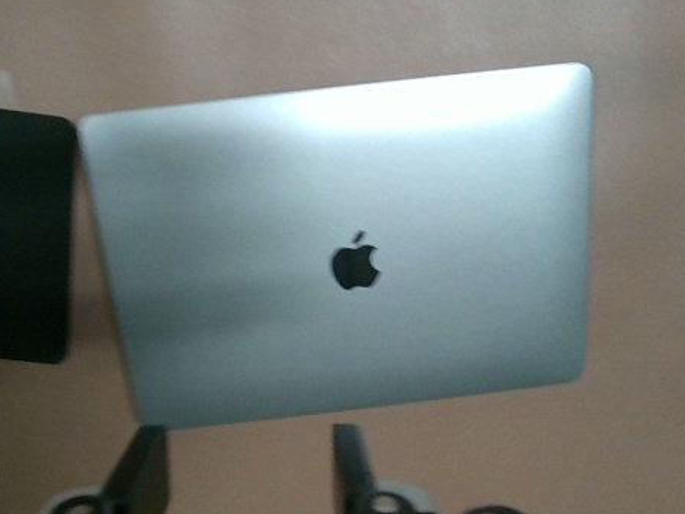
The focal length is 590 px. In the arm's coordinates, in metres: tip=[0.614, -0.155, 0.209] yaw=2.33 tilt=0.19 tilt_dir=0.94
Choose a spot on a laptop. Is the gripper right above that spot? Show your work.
Laptop: at (359, 245)
Going straight down, the gripper lands at: (257, 241)
Offset right in the image ≈ 0.062 m
Offset up in the image ≈ -0.005 m
Image right, in the arm's axes = (cos(yaw), sin(yaw)) = (cos(2.33), sin(2.33)) = (-0.688, 0.725)
Image up, in the arm's axes = (-sin(yaw), cos(yaw)) = (-0.725, -0.688)
Move = offset right · image right + offset up · image up = 0.062 · (-0.688, 0.725) + (-0.005) · (-0.725, -0.688) = (-0.039, 0.048) m
Target = tip + move = (0.614, -0.155) + (-0.039, 0.048) = (0.575, -0.107) m
Length of the move = √((-0.039)² + 0.048²) = 0.062 m
Lined up (within 0.02 m)? 0.062 ≥ 0.02, so no
